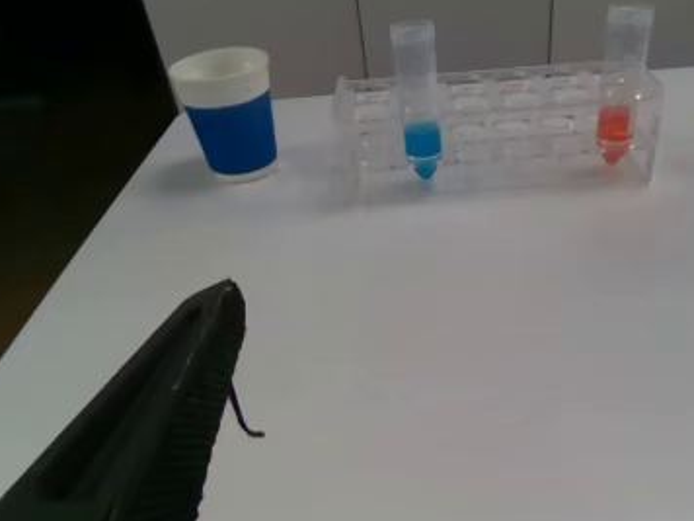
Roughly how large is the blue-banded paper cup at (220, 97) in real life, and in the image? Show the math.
True size ≈ 10.5 cm
Endpoints: (216, 50), (228, 180)
Size in pixels = √((228 − 216)² + (180 − 50)²) = 131 px
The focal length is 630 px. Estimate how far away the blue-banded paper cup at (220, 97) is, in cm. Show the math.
Distance from the camera = focal length × true size / size in pixels = 630 × 10.5 / 131 = 50.5 cm
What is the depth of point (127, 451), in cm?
7.7
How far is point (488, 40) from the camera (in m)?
1.328
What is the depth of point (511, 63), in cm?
136.4
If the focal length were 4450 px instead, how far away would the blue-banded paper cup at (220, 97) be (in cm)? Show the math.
Distance from the camera = focal length × true size / size in pixels = 4450 × 10.5 / 131 = 356.7 cm
